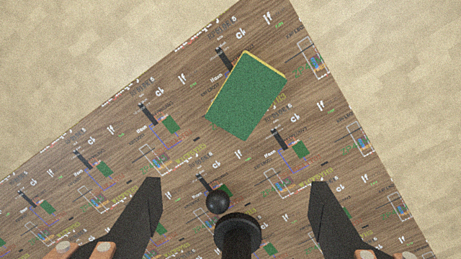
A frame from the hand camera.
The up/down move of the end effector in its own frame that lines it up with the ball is 7.4 in down.
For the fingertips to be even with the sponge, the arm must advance 10.4 in.
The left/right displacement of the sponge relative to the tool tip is 0.5 in right.
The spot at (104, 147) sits 15.8 in from the gripper's fingertips.
